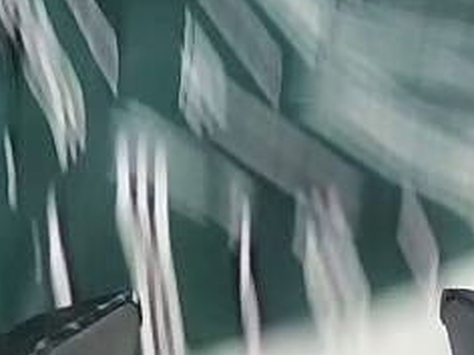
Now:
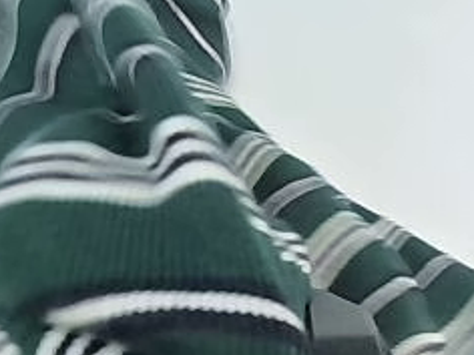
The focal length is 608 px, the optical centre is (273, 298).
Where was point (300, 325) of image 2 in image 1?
moved
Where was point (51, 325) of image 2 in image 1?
moved
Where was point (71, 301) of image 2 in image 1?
moved
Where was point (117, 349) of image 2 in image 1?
moved
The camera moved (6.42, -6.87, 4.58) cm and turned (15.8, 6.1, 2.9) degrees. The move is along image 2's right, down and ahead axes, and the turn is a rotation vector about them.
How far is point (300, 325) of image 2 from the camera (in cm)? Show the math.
Same point in image 1: it moved, so can't triangulate
Depth ≈ 6.8 cm
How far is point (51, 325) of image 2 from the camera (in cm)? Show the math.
Same point in image 1: it moved, so can't triangulate
Depth ≈ 7.2 cm
